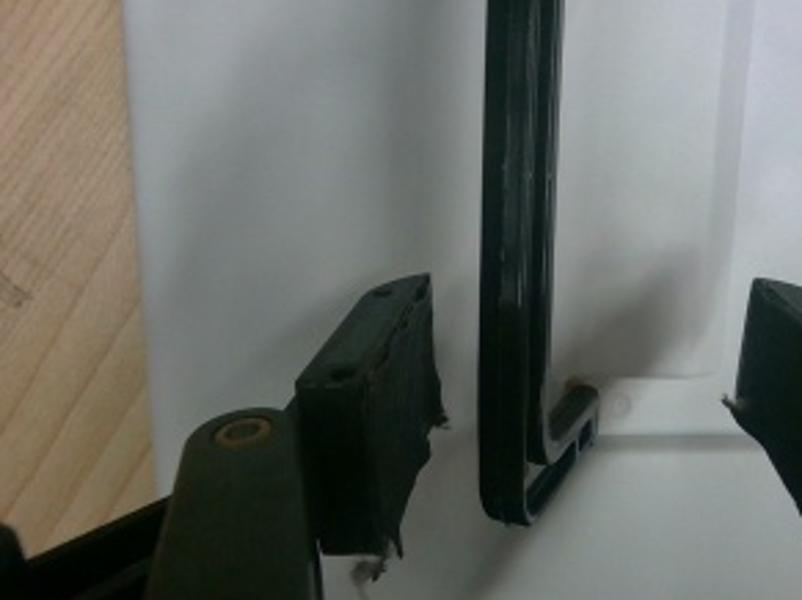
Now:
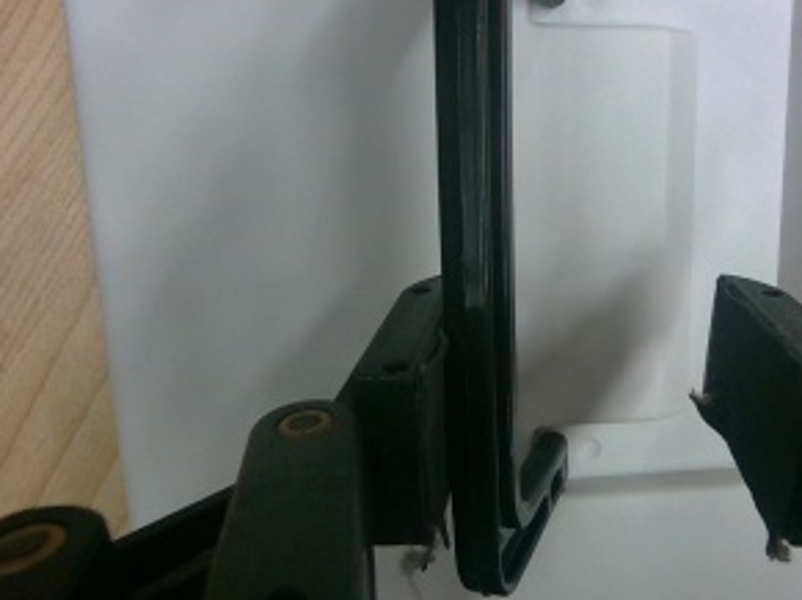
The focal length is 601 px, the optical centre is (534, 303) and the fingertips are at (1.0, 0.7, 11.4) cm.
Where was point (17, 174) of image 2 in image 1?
[55, 98]
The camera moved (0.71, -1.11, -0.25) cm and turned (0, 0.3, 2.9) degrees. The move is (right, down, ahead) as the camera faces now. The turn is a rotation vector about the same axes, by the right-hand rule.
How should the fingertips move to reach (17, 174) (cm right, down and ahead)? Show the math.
Same point in image 1: (55, 98)
Lens distortion: small
Without the rotation = (55, 98) rotated by (0, -0.3, -2.9) degrees = (40, 122)
Shift in y = 122 - 174 = -52 px
Pixels from centre = 122 - 303 = -181 px
Depth = (focal length × move down - pixels from centre × move ahead) / shift = (601 × (-1.11) - (-181) × (-0.25)) / (-52) = (-667.11 - 45.25) / (-52) = -712.36 / (-52) = 13.7 cm
Right of the camera = (x - centre x) × depth / focal length = (17 - 534) × 13.7 / 601 = -11.8 cm
Down from the camera = (y - centre y) × depth / focal length = (174 - 303) × 13.7 / 601 = -2.9 cm
From the fingertips = (right, down, depth) - fingertips = (-11.8, -2.9, 13.7) - (1.0, 0.7, 11.4) = (-12.8, -3.6, 2.3) cm
Between the fingers? no
